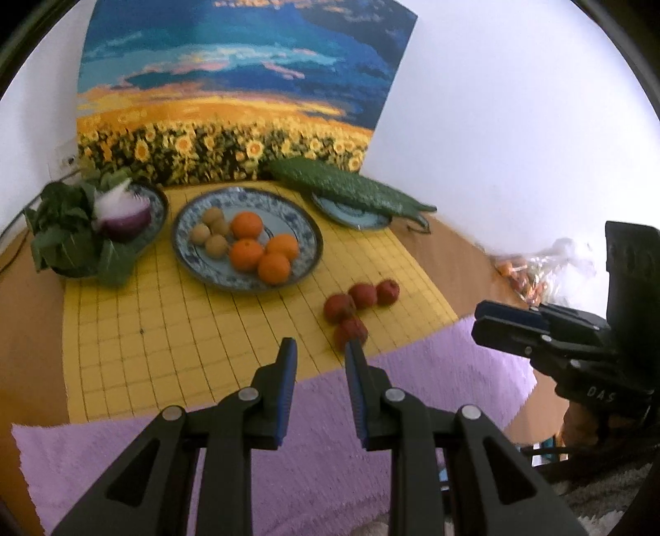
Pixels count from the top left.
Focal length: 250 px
Out of pixel x=329, y=168 and pixel x=234, y=342, the one further from the camera is pixel x=329, y=168.
The estimated depth of pixel x=359, y=161 from the camera is 44.7cm.
Pixel x=231, y=424 has a depth from the camera of 6.3cm.
From pixel x=234, y=342 to pixel x=410, y=225 it is 38.8cm.
Pixel x=422, y=351 appears at a camera distance of 25.9cm.
From the viewpoint of this photo, pixel x=410, y=225 is 45.7cm away.
As the crow flies, pixel x=422, y=351 to pixel x=231, y=424 is 24.4cm.
